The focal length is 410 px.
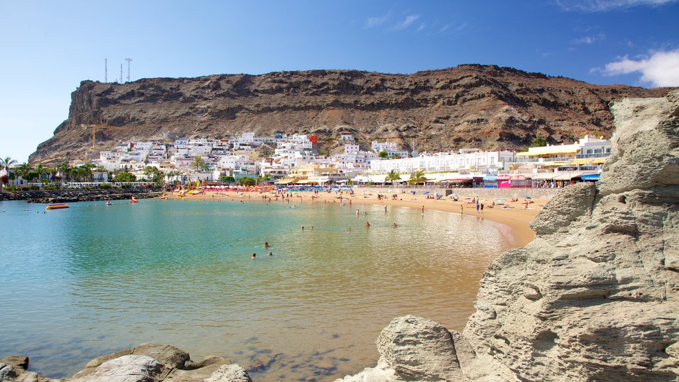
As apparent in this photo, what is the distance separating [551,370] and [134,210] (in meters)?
52.2

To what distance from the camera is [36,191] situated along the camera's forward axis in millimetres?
75188

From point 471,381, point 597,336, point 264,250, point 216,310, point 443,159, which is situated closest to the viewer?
point 597,336

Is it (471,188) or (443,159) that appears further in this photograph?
(443,159)

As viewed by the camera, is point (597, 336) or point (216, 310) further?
point (216, 310)

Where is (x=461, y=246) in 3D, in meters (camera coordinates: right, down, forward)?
(6.01, 2.74, 20.19)

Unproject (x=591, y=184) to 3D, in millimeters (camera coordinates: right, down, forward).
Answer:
(3050, -76, 4938)

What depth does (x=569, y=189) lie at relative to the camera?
499 cm

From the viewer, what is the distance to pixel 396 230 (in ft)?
90.0

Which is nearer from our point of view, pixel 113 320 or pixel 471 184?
pixel 113 320

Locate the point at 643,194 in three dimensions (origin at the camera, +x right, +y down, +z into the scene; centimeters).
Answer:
(317, 4, 427)

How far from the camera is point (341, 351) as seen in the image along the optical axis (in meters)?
8.25

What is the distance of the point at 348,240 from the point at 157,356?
16.4 m

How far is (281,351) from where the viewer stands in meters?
8.39

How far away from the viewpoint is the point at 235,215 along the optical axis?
4103cm

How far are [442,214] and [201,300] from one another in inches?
1149

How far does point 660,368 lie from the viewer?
3396 mm

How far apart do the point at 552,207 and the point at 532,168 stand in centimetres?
5147

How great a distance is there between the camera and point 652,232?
407cm

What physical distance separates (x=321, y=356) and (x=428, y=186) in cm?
5380

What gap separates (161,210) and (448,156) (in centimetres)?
4536

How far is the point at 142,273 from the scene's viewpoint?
1583cm

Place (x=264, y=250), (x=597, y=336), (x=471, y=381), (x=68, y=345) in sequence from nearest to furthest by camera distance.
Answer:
(x=597, y=336)
(x=471, y=381)
(x=68, y=345)
(x=264, y=250)
